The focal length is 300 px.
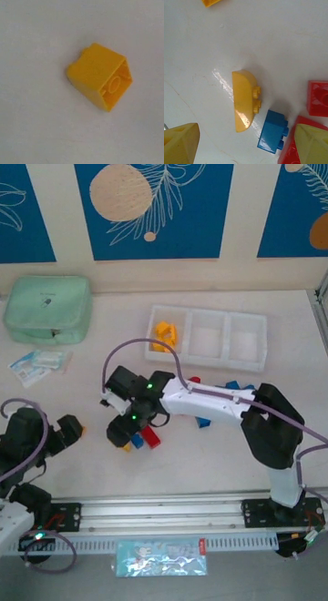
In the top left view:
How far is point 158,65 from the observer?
242mm

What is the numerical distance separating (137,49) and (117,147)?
0.079 meters

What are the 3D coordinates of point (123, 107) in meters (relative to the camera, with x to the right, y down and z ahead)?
(0.032, 0.020, 0.229)

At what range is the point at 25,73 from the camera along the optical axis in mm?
212

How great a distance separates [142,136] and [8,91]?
104mm

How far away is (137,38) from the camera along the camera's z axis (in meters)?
0.239

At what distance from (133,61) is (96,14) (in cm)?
4.6

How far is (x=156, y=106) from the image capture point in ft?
0.779

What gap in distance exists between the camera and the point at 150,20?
24.5 cm

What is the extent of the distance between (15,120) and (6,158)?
26 mm

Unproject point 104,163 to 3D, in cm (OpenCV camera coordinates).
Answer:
(1.6, 6.0, 22.0)

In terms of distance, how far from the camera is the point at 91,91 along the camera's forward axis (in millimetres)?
201

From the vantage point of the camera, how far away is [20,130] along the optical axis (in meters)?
0.207

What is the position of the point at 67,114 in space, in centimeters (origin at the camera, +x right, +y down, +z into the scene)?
(-1.0, 2.3, 21.7)

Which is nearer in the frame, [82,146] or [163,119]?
[82,146]

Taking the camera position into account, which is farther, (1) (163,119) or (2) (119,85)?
(1) (163,119)

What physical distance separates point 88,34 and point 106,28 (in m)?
0.016

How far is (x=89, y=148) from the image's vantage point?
0.218m

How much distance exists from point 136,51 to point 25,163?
11.8 cm

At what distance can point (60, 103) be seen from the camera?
0.710 feet

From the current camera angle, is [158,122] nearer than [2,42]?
No
